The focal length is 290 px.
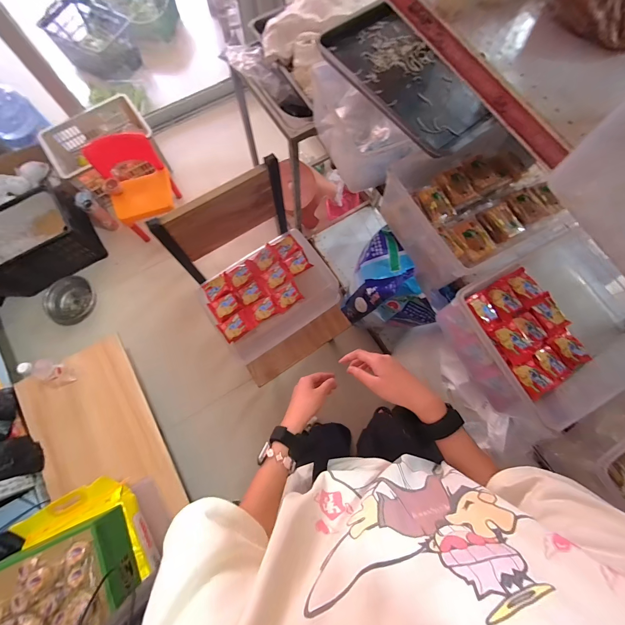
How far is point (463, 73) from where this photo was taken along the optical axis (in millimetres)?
461

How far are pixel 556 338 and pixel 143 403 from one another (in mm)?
1312

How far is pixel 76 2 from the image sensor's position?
5.286 feet

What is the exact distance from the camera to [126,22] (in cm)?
161.8

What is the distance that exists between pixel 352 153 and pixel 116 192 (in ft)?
3.82

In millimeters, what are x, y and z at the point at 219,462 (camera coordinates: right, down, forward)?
(-449, 721, 1401)

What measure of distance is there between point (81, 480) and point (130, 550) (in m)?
0.40

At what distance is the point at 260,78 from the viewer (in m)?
0.87

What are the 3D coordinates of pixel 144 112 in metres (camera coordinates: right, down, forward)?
(-0.968, -1.150, 1.681)

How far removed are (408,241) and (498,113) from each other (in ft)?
0.97

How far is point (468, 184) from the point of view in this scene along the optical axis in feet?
2.33

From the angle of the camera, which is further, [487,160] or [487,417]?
[487,160]

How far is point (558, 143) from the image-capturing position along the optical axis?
39.6cm

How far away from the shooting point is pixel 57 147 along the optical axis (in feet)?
4.58

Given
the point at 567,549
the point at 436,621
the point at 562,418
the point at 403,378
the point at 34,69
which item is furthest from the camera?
the point at 34,69

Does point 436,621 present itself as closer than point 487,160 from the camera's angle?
Yes

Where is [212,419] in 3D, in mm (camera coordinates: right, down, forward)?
(-491, 527, 1435)

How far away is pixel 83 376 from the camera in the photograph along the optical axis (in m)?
1.11

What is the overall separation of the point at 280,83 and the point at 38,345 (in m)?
1.59

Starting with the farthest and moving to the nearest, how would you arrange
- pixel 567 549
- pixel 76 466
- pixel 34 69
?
pixel 34 69 > pixel 76 466 > pixel 567 549

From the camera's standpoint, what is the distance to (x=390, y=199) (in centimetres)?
67.1

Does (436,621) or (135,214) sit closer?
(436,621)

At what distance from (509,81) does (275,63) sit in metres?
0.72
